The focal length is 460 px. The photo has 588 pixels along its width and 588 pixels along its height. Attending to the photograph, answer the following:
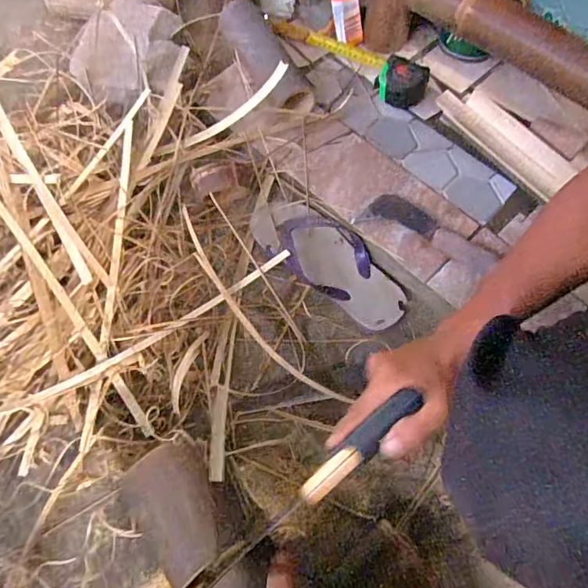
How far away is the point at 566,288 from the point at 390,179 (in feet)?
1.082

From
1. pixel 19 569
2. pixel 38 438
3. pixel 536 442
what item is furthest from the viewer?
pixel 38 438

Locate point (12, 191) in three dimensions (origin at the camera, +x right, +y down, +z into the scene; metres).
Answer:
(-0.389, -0.143, 0.635)

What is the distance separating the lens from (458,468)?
55.6 cm

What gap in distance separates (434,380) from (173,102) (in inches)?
21.20

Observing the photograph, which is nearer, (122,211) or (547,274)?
(547,274)

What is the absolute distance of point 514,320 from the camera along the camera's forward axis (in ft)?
1.435

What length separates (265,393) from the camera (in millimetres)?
591

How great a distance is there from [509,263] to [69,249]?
537mm

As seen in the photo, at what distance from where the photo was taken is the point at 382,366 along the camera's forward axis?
43.4 centimetres

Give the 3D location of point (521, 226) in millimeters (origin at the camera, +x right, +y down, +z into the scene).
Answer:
(331, -100, 657)

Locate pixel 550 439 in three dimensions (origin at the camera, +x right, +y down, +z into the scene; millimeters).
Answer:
(224, 126, 407)

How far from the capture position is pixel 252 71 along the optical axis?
0.741 m

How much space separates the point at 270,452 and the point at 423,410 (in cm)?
24.1

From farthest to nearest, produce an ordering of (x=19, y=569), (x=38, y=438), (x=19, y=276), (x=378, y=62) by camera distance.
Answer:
(x=378, y=62) → (x=19, y=276) → (x=38, y=438) → (x=19, y=569)

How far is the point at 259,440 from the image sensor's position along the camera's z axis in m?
0.580

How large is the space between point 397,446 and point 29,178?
0.608 m

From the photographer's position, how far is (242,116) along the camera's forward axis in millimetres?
668

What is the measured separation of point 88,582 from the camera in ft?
1.655

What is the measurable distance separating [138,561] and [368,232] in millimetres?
489

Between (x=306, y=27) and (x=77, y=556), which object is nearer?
(x=77, y=556)

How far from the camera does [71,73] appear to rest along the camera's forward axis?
27.84 inches

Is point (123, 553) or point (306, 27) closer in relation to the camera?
point (123, 553)
